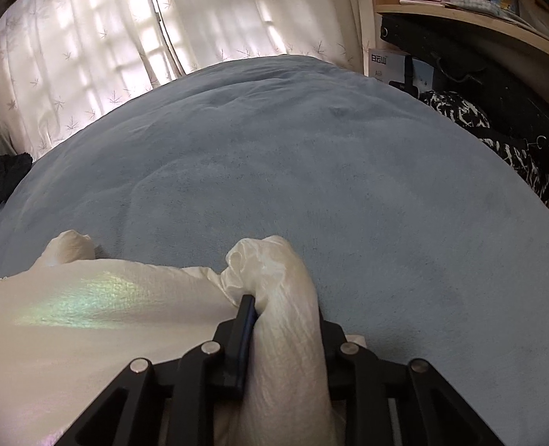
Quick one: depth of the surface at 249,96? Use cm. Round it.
~43 cm
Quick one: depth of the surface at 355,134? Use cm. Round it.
~28 cm
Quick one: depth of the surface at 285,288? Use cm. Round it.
~10 cm
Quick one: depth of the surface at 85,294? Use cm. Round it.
~12 cm
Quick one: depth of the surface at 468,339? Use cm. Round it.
~10 cm
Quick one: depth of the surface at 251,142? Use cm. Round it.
~29 cm
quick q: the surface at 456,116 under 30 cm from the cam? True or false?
false
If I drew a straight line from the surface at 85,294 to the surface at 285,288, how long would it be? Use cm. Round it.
~14 cm
